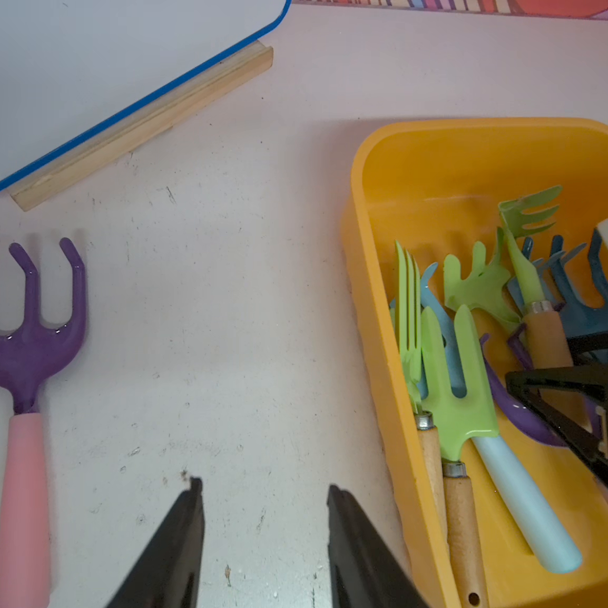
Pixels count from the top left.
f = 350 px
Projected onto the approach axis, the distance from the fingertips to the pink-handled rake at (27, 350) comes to 5.3 inches.
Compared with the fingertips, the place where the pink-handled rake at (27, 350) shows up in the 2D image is higher.
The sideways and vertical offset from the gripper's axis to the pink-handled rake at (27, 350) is 6.1 inches to the left and 1.5 inches down.
